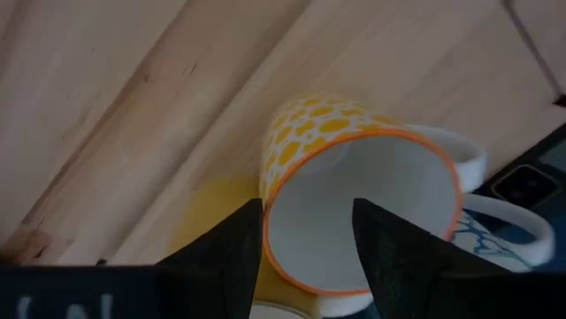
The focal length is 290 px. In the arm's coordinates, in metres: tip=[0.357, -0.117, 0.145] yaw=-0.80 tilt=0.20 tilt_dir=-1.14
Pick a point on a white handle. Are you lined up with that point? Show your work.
White handle: at (535, 252)
Going straight down, the gripper lands at: (272, 130)
Offset right in the image: about 0.134 m
Offset up in the image: about -0.049 m
Image right, in the arm's axes = (cos(yaw), sin(yaw)) = (cos(-0.80), sin(-0.80)) = (0.697, -0.717)
Image up, in the arm's axes = (-sin(yaw), cos(yaw)) = (0.717, 0.697)
Move = offset right * image right + offset up * image up = 0.134 * (0.697, -0.717) + (-0.049) * (0.717, 0.697) = (0.058, -0.130) m
New position = tip + move = (0.357, -0.117) + (0.058, -0.130) = (0.415, -0.247) m
Distance to move = sqrt(0.058^2 + (-0.130)^2) = 0.142 m
Lined up (within 0.02 m)? 0.142 >= 0.02, so no
